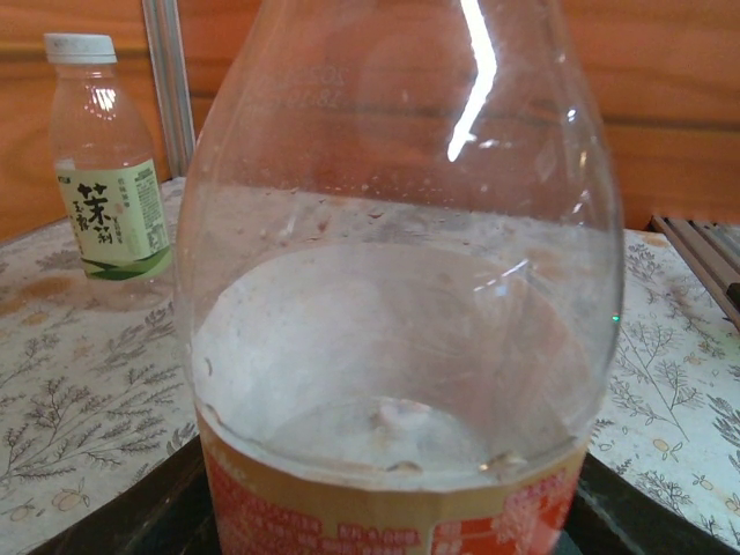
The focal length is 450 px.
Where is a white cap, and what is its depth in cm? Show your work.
Location: (79, 47)
Opposite edges: (80, 34), (80, 64)
Size in the image = 64 − 34 = 30 px
Actual size ≈ 1.8 cm
Distance from the camera = focal length × actual size ÷ size in the image = 450 × 1.8 ÷ 30 = 27.0 cm
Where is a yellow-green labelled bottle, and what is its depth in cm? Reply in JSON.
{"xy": [104, 174], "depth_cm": 31.7}
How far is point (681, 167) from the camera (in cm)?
57.6
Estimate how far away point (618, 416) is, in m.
0.278
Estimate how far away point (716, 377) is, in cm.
31.4
